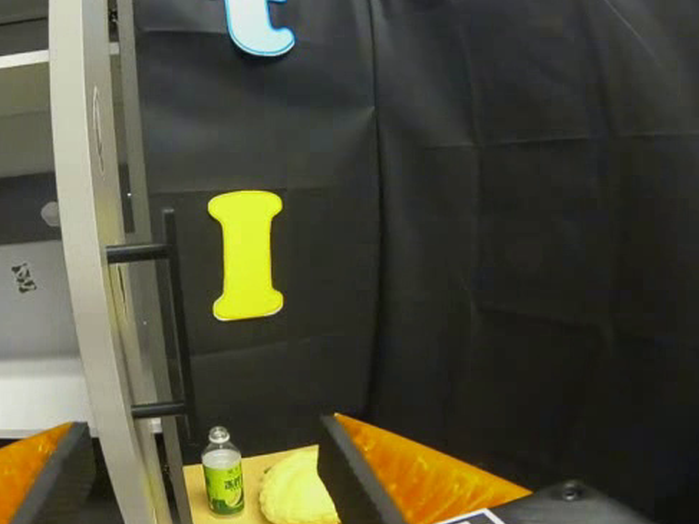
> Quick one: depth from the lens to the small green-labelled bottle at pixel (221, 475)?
Looks like 59.3 cm.
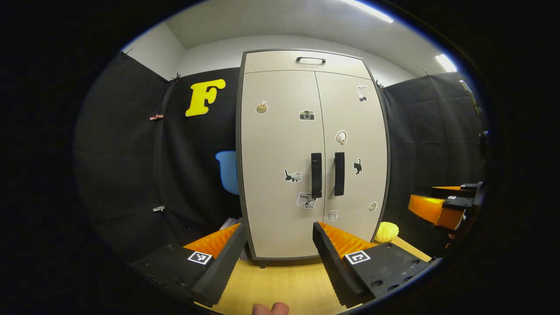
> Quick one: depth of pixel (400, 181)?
Looks like 80.2 cm.
